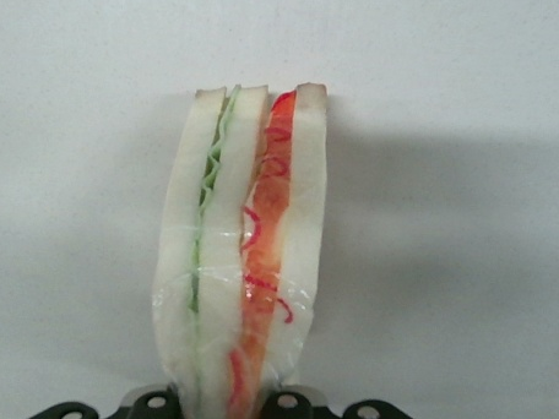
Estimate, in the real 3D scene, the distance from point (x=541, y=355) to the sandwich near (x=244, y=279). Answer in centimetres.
About 17.7 cm.
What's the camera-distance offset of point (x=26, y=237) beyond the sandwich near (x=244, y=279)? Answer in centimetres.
About 8.9 cm.
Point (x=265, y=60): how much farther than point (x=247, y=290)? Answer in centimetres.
About 6.3 cm.
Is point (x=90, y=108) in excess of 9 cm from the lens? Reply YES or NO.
YES.
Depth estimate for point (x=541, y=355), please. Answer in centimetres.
About 23.2 cm.
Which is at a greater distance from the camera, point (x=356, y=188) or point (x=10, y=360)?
Point (x=10, y=360).
